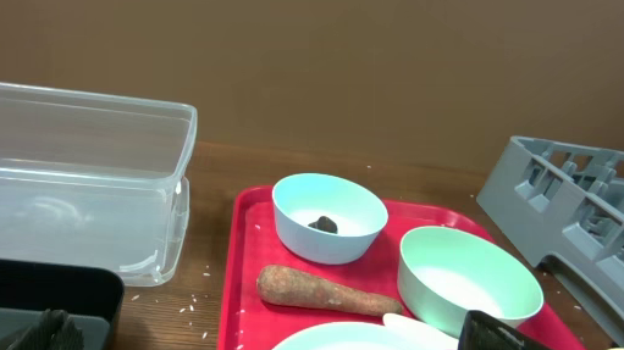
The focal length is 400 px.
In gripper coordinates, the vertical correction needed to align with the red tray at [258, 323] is 6.3 in down.
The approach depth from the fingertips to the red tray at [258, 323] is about 6.5 in.
